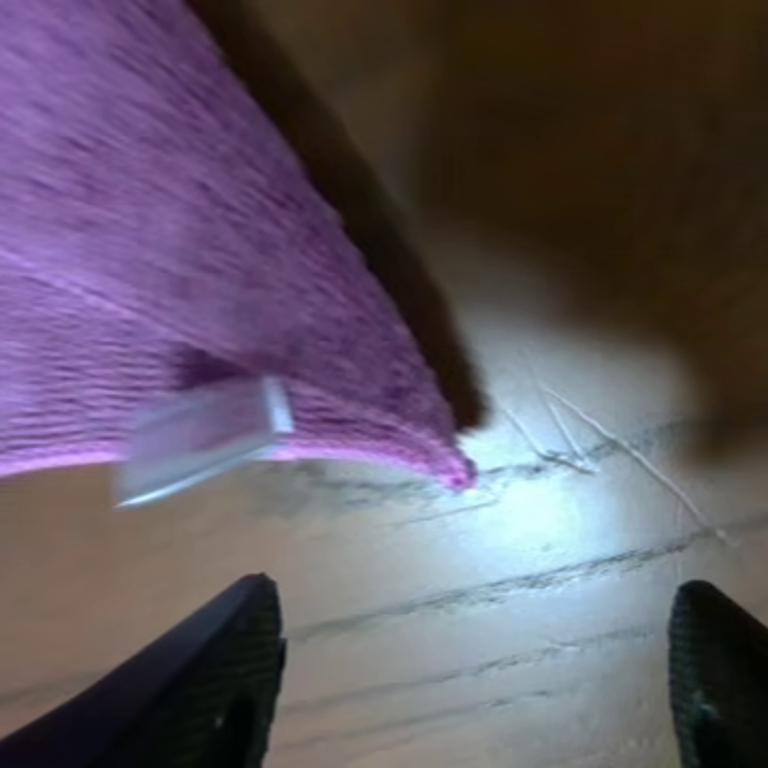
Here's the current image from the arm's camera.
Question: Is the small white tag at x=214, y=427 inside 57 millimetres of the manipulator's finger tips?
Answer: Yes.

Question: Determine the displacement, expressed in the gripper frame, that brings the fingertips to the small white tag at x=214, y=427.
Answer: Move 36 millimetres left, 25 millimetres up and 13 millimetres forward.

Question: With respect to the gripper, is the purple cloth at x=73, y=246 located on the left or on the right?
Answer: Left.

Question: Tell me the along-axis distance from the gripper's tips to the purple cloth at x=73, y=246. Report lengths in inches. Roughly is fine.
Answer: 1 inch.

